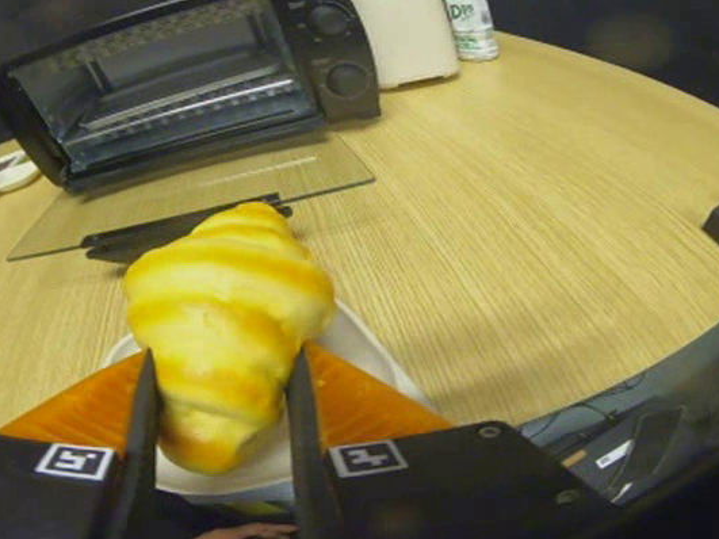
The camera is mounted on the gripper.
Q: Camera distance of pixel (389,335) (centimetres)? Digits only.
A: 23.9
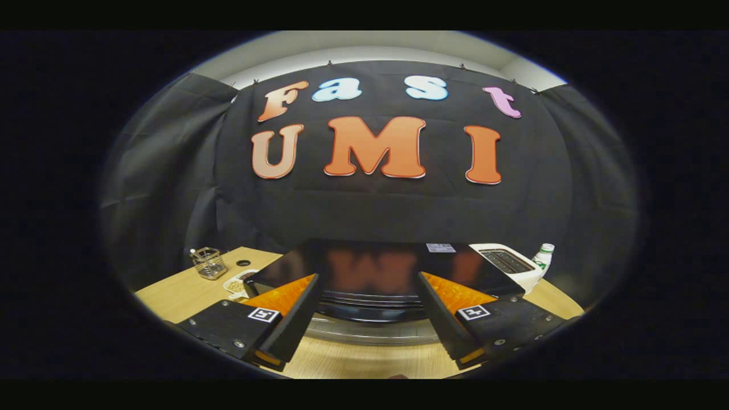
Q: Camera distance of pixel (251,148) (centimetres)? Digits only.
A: 74.8
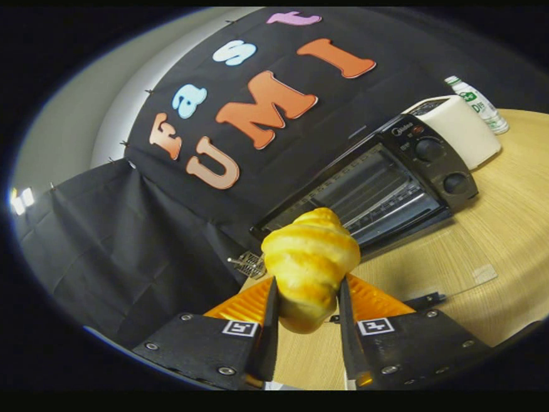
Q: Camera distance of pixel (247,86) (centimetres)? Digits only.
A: 71.7
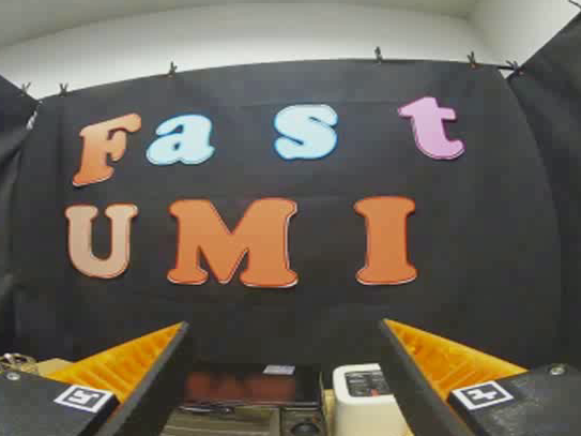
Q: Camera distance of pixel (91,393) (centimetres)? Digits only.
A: 7.6
